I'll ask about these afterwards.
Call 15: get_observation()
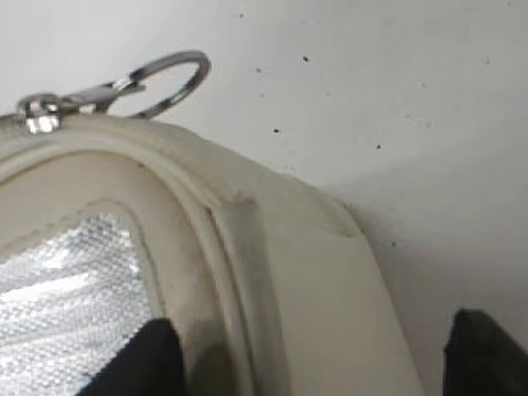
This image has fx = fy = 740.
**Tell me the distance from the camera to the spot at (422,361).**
~240 mm

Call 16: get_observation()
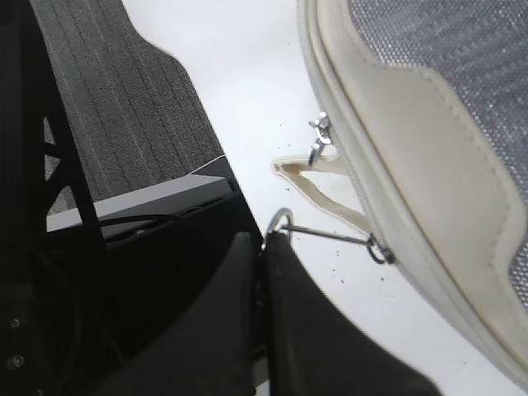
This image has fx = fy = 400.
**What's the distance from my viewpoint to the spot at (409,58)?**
~118 mm

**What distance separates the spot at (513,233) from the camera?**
~102 mm

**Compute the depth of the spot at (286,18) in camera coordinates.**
~276 mm

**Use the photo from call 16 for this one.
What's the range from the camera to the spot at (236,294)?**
~85 mm

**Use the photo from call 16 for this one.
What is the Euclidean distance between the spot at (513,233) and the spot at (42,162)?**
~331 mm

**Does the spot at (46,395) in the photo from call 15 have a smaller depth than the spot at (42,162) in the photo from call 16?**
yes

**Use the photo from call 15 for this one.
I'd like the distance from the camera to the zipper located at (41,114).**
~140 mm

